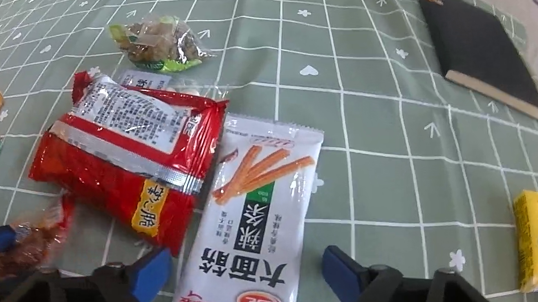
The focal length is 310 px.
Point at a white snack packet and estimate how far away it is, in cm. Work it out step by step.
Position in the image: (241, 269)
Endpoints: (200, 224), (302, 241)
Apparent span = √((302 - 200)² + (241 - 224)²) = 103 px
Physical span ≈ 5.4 cm
Depth = focal length · physical span / apparent span = 310 · 5.4 / 103 = 16.3 cm
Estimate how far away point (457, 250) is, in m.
0.156
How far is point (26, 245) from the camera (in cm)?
14.9
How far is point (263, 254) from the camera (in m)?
0.152
